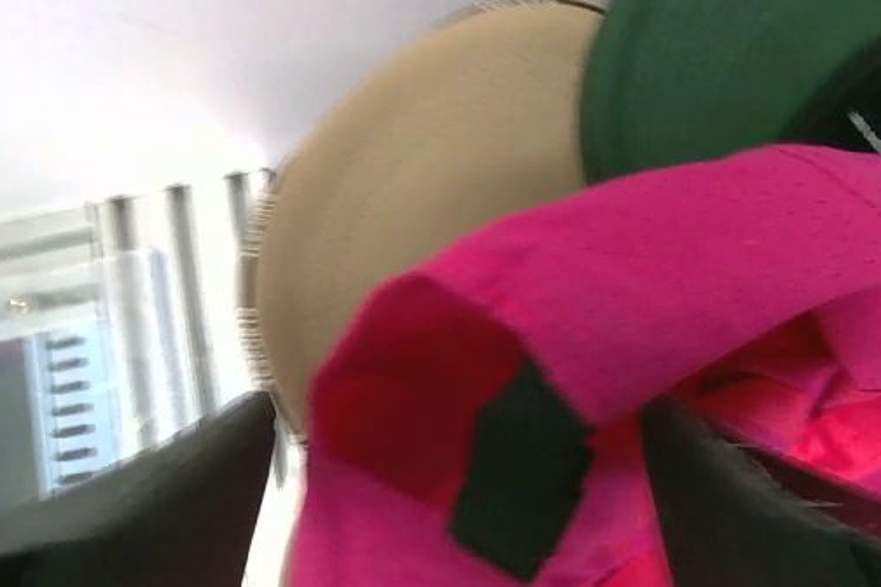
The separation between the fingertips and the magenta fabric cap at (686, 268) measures six centimetres.
